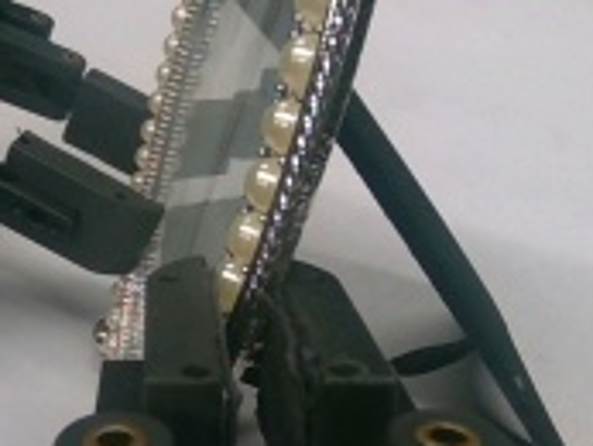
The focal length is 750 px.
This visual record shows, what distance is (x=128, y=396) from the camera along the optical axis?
80 millimetres

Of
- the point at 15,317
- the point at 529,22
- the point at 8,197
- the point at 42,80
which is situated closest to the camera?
the point at 8,197

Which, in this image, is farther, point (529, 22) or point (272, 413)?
point (529, 22)

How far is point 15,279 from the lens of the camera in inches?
10.07

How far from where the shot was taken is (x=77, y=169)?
0.18 metres

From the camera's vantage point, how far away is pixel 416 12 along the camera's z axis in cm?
41.4

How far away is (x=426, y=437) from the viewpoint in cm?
7.3

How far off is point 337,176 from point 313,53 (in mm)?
208

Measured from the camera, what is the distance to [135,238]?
0.605 feet

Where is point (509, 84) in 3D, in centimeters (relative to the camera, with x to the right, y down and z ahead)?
(9.1, -6.0, 35.1)

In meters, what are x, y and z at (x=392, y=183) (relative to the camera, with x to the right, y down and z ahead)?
(0.019, -0.008, 0.161)

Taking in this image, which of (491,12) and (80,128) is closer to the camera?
(80,128)

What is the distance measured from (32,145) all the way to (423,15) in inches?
10.92

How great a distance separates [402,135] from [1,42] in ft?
0.57

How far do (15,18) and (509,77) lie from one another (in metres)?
0.23

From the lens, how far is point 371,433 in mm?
76

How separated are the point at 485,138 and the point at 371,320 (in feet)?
0.37

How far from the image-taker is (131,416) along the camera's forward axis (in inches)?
2.76

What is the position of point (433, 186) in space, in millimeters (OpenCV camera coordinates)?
(50, -13, 294)

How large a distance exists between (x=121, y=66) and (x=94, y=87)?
17.7 cm

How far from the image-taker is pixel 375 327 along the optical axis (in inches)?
9.35

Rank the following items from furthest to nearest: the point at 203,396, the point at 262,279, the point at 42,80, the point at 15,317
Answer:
the point at 15,317 > the point at 42,80 > the point at 262,279 > the point at 203,396

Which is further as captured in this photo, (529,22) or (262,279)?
(529,22)
